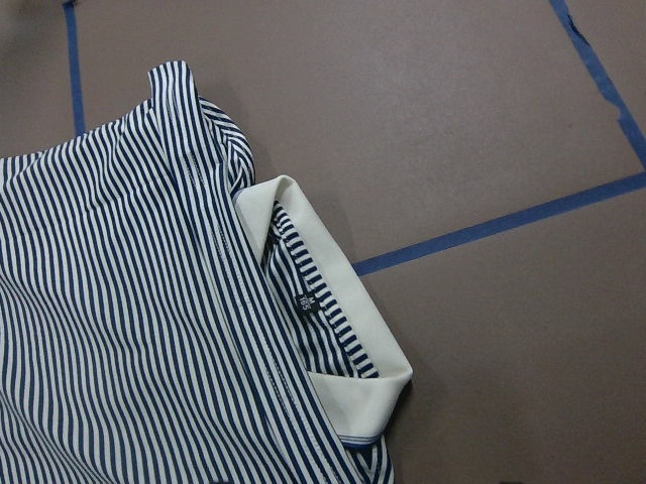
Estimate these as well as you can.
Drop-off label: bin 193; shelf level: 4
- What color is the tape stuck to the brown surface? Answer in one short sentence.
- The tape is blue.
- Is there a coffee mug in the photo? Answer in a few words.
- No, there isn't.
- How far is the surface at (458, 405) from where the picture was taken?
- 28.4 cm.
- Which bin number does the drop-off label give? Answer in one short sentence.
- The drop-off label gives bin 193.
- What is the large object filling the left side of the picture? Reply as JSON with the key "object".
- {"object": "striped shirt"}
